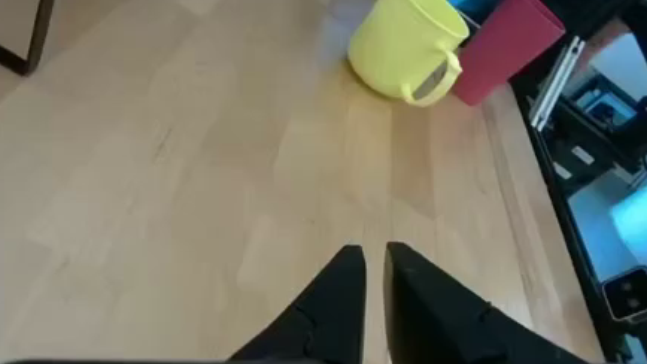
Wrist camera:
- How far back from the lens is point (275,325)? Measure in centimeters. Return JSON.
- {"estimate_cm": 6.7}
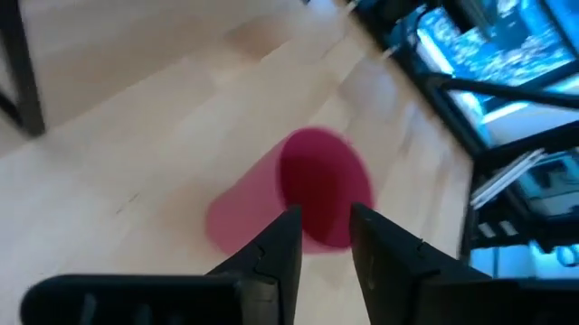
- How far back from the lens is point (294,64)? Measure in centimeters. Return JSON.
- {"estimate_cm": 42.4}
